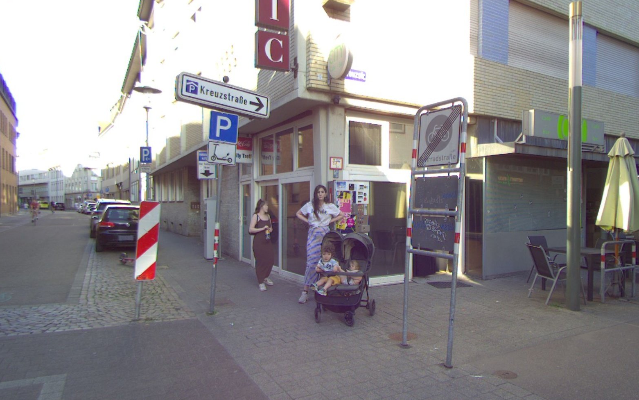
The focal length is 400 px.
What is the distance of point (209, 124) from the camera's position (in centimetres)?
588

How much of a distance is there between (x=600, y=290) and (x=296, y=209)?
545 cm

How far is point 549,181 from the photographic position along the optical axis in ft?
30.8

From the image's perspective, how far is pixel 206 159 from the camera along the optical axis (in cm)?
583

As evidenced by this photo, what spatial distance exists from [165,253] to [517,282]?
9594 mm

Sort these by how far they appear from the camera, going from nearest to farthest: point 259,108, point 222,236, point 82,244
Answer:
point 259,108 < point 222,236 < point 82,244

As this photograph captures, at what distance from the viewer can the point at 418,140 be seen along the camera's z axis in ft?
14.7

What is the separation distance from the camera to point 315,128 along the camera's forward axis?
6.89 m

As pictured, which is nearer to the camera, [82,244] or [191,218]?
[82,244]

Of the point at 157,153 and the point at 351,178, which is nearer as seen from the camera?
the point at 351,178

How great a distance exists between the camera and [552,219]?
9.41 m

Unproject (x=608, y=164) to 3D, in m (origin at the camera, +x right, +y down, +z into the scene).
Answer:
(4.85, -0.58, 6.66)

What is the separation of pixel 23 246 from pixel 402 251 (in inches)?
526

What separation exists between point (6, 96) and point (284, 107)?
191 feet

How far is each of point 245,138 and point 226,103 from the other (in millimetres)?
3692

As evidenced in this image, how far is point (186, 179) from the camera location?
59.7 feet

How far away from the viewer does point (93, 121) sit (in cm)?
7865

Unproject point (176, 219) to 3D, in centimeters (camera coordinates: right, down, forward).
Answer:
(-695, 92, 1979)

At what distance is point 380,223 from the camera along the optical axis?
14.8 ft

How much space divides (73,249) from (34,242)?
281cm

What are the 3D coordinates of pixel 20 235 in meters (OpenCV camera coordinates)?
(-12.16, 1.40, 16.70)

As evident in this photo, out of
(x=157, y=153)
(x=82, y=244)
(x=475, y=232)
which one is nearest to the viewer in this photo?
(x=475, y=232)

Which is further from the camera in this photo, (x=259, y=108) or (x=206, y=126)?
(x=259, y=108)
